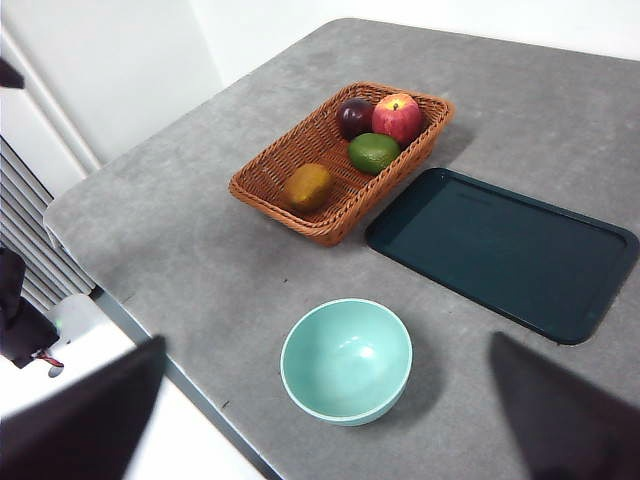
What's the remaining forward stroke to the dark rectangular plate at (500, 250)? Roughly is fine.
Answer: 365 mm
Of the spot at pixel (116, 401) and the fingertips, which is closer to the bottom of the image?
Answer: the spot at pixel (116, 401)
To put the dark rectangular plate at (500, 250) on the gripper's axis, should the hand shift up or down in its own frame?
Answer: down
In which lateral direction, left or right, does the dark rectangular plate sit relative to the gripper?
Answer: right
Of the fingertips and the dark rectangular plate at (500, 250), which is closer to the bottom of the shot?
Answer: the fingertips
